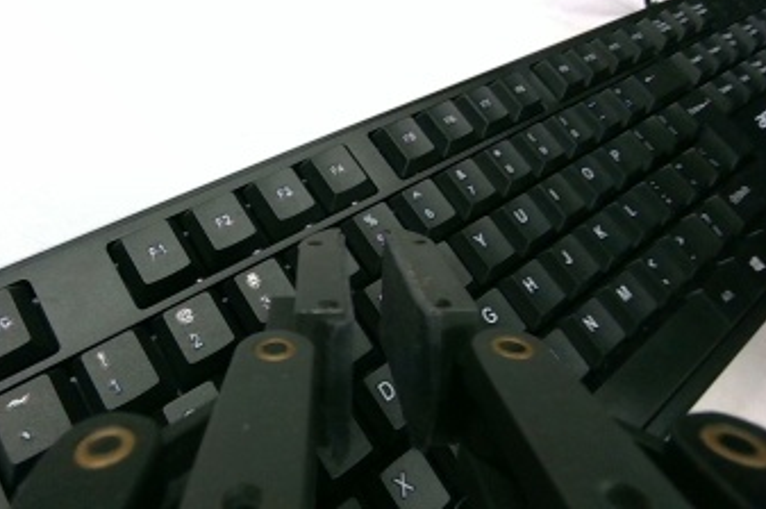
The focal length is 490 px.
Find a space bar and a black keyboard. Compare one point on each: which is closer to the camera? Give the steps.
Space bar: pixel (635, 391), depth ≈ 13.7 cm
Black keyboard: pixel (594, 171), depth ≈ 17.1 cm
Compare the depths: 13.7 < 17.1
Closer to the camera: space bar
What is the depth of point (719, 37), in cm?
23.7
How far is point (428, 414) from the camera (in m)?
0.075
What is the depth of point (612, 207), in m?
0.166
